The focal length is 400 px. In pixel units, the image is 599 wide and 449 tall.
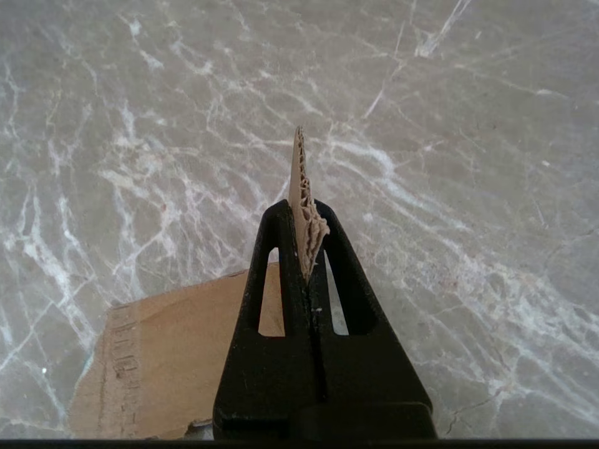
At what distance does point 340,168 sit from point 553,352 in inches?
3.85

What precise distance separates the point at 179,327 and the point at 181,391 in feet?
0.072

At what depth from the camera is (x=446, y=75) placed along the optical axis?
19.7 centimetres

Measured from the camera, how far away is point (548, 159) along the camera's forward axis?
0.551ft

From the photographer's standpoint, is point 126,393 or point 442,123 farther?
point 442,123

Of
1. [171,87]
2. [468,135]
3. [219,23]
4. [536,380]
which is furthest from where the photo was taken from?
[219,23]

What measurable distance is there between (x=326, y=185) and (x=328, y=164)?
0.43 inches

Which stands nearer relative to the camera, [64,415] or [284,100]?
[64,415]

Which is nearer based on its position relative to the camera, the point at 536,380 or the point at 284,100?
the point at 536,380

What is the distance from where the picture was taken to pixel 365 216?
0.525 ft

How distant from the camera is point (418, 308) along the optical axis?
5.52 inches

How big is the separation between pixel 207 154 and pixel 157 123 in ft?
0.120

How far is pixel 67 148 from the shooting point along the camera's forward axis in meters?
0.192

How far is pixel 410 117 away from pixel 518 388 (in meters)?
0.115

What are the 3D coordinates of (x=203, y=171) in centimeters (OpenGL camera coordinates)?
(-4.3, 2.4, -17.8)

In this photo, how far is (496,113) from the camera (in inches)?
7.18

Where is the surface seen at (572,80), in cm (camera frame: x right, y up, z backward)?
(12.0, 6.4, -18.9)

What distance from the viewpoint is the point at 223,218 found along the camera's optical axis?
0.164 m

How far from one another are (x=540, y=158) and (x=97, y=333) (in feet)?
0.607

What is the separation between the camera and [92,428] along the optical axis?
12.6 centimetres

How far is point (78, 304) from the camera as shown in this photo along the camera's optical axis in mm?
149

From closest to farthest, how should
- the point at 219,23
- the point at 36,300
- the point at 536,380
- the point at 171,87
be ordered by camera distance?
the point at 536,380 < the point at 36,300 < the point at 171,87 < the point at 219,23

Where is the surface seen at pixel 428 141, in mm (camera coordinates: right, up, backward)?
(55, 35, -177)
